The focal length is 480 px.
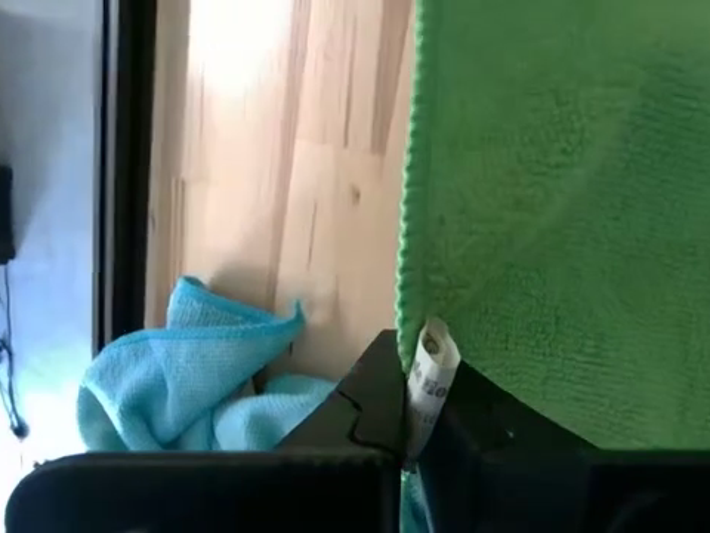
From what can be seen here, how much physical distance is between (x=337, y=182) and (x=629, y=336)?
0.116 metres

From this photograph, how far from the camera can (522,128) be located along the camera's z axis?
0.117 metres

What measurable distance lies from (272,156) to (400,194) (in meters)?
0.064

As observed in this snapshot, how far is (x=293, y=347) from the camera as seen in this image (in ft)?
0.705

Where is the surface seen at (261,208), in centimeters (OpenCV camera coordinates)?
(-4.2, -2.6, 21.4)

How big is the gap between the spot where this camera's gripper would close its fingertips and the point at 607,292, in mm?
53

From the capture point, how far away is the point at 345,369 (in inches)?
7.88

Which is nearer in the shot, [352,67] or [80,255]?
[352,67]

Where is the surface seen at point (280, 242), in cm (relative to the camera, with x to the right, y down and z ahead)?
(-3.2, -1.1, 21.0)

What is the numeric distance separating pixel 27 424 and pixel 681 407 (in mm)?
3140

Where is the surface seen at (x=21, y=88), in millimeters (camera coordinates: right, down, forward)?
(-1442, -771, 2091)

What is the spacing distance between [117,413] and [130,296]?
0.262 feet

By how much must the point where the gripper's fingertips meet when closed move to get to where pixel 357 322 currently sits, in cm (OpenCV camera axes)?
(-1.2, 0.2, 8.4)

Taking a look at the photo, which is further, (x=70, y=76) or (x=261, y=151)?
(x=70, y=76)

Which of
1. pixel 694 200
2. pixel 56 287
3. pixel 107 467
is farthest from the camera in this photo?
pixel 56 287

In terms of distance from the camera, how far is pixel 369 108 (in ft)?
0.581

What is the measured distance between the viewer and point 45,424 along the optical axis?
95.26 inches

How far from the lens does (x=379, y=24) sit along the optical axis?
0.558 feet

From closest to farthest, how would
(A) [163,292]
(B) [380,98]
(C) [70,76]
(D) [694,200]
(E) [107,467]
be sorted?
(E) [107,467]
(D) [694,200]
(B) [380,98]
(A) [163,292]
(C) [70,76]

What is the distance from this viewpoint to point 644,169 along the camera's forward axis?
0.375ft

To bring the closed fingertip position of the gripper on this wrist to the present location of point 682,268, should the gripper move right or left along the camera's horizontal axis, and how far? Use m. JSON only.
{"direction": "right", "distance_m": 0.068}

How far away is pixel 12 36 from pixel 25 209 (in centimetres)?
74.1

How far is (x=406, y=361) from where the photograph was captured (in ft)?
0.285

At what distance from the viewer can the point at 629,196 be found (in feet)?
0.379

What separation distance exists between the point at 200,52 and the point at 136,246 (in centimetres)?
10.7

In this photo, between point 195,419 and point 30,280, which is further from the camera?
point 30,280

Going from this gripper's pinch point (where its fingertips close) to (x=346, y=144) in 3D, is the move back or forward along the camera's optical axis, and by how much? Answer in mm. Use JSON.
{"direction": "forward", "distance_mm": 75}
